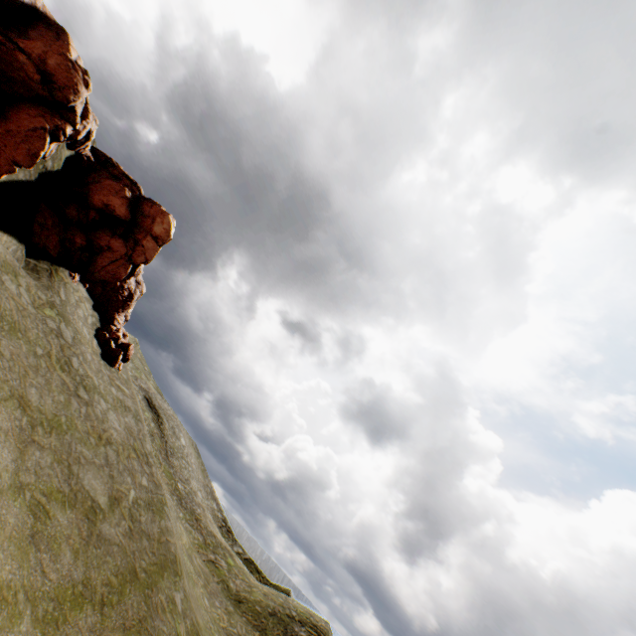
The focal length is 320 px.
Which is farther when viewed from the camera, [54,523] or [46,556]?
[54,523]

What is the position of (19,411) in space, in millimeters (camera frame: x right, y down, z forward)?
(-10785, 3391, 11484)

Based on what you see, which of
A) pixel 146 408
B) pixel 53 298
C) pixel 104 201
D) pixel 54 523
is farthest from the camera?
pixel 146 408

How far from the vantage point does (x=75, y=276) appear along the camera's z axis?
2036 centimetres

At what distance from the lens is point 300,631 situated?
1162 inches

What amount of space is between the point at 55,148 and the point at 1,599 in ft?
66.7

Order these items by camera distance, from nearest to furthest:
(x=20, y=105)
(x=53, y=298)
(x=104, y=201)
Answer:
(x=20, y=105) < (x=53, y=298) < (x=104, y=201)

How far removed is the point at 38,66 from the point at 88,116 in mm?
4740

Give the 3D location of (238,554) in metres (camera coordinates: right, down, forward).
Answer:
(-13.17, 38.85, 52.34)

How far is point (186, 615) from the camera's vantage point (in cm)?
1608

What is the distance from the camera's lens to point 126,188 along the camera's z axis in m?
23.8

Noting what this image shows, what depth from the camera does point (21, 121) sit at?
47.1 feet

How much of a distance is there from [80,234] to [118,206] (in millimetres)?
3231

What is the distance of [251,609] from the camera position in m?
28.6

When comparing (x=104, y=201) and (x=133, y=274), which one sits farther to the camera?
(x=133, y=274)

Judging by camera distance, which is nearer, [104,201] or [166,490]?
[104,201]

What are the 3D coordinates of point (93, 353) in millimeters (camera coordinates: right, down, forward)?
(-14039, 2210, 19922)

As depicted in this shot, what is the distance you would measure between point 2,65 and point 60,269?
983 cm

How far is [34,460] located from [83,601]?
16.6 feet

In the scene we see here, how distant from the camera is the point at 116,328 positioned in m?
23.5

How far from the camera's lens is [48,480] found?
1164 cm

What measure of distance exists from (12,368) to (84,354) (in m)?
6.57

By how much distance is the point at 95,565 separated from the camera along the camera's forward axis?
39.4 ft
